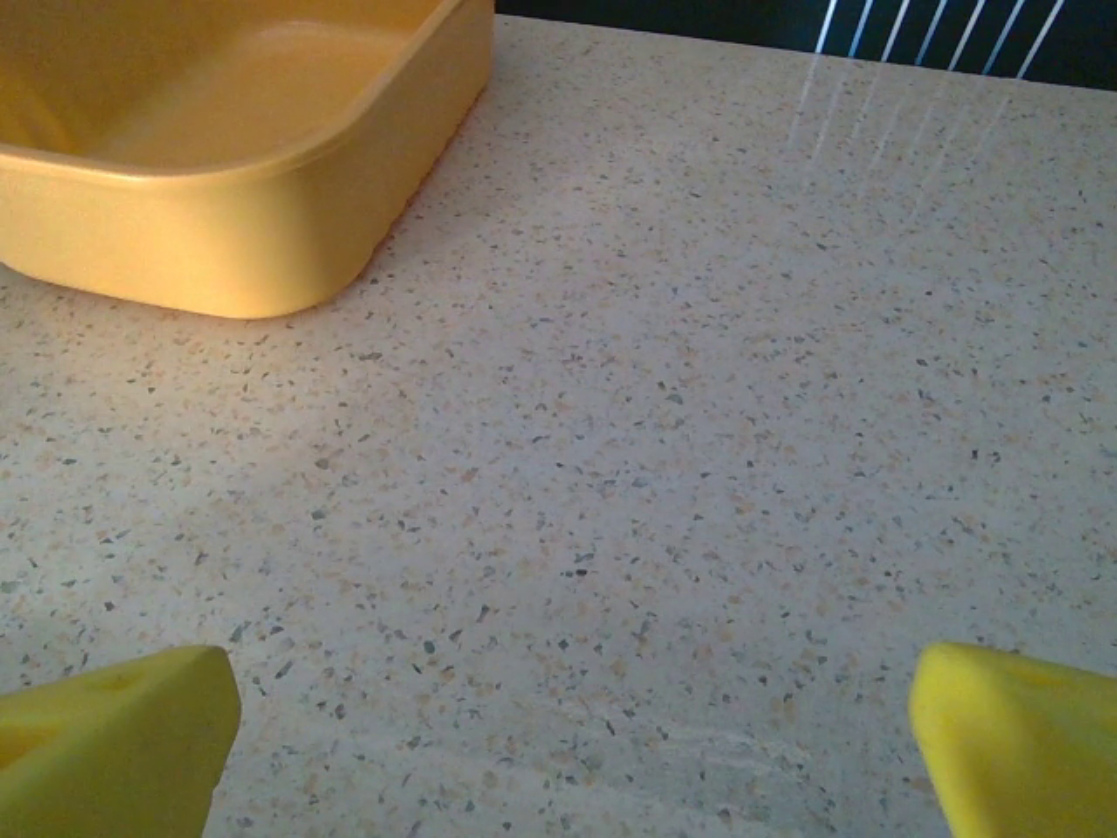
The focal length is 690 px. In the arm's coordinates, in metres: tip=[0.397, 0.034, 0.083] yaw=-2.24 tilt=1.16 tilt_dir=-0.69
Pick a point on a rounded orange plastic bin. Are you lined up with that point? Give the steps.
Rounded orange plastic bin: at (262, 227)
Going straight down, the gripper lands at: (552, 798)
Error right in the picture ≈ -0.087 m
Error up in the picture ≈ 0.138 m
Picture right, in the arm's axes = (cos(yaw), sin(yaw)) = (cos(-2.24), sin(-2.24)) = (-0.620, -0.784)
Picture up, in the arm's axes = (-sin(yaw), cos(yaw)) = (0.784, -0.620)
Move = error right · picture right + error up · picture up = -0.087 · (-0.620, -0.784) + 0.138 · (0.784, -0.620) = (0.162, -0.017) m
Goal = tip + move = (0.397, 0.034) + (0.162, -0.017) = (0.559, 0.017) m
Length of the move = √(0.162² + (-0.017)²) = 0.163 m
Lined up (within 0.02 m)? 0.163 ≥ 0.02, so no
